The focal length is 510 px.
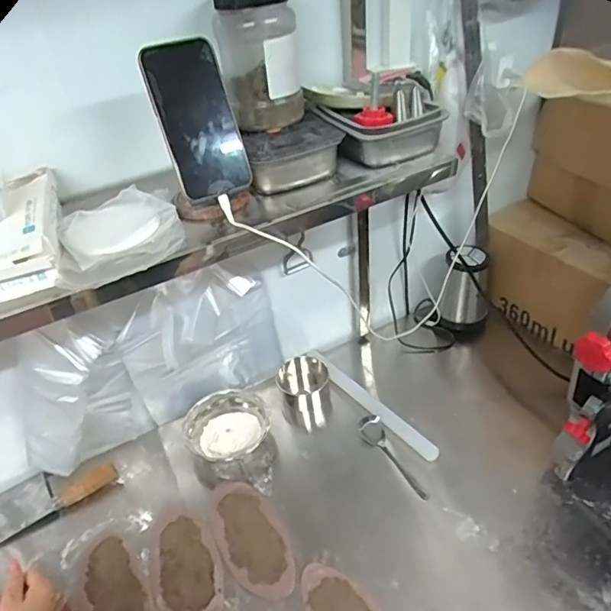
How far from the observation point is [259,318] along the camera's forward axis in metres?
0.90

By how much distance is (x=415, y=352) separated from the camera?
1027mm

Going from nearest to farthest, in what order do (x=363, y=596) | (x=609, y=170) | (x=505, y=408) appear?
(x=363, y=596), (x=609, y=170), (x=505, y=408)

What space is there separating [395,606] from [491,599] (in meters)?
0.12

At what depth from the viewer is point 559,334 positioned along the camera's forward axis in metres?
0.96

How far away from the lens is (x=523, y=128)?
86.3cm

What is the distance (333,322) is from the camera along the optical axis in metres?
1.08

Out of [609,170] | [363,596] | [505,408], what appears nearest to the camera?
[363,596]

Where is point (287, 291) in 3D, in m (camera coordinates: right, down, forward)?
(-0.037, -0.030, 1.060)

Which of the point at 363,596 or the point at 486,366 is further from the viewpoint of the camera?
the point at 486,366

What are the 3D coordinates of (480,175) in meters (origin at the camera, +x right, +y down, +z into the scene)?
(0.305, -0.228, 0.887)

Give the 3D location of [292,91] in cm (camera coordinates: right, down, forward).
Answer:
(-1.6, -26.2, 62.0)

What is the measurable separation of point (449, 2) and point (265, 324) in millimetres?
570

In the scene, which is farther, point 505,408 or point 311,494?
point 505,408

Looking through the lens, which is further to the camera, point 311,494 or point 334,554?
point 311,494

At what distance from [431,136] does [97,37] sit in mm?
504

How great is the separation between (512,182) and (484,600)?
0.73m

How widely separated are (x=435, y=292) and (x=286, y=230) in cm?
61.1

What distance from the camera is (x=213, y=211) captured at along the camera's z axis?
0.57 meters

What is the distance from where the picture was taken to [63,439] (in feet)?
2.59

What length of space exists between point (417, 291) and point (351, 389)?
267mm

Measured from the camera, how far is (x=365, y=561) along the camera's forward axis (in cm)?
70.7

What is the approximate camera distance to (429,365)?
1.03m
